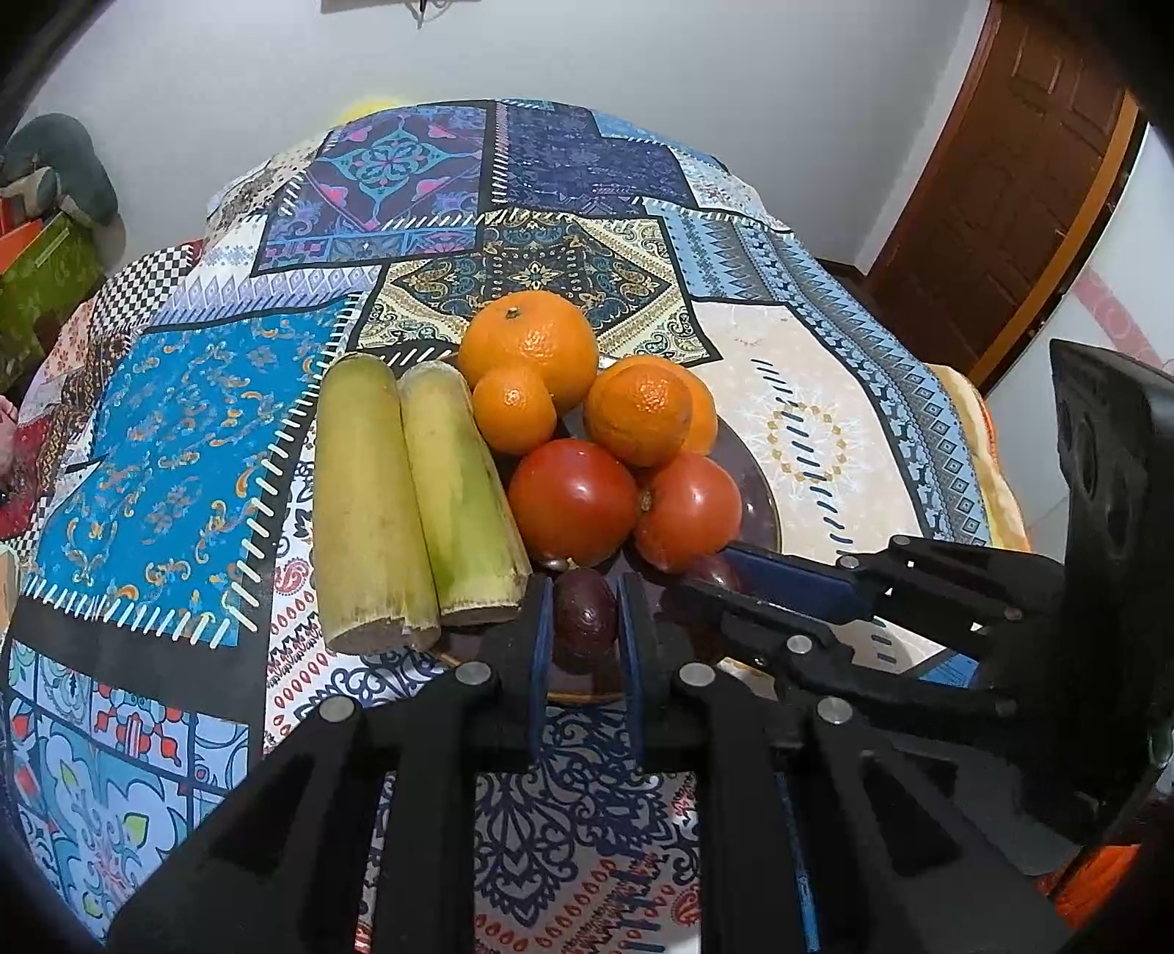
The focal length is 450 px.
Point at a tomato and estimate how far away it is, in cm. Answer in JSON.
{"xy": [690, 505], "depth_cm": 16.2}
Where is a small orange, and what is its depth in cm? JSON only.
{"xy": [515, 415], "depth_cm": 16.2}
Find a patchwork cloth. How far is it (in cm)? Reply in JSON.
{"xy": [845, 419], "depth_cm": 25.5}
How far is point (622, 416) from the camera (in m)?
0.157
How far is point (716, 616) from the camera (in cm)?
12.8
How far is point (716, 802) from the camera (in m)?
0.050
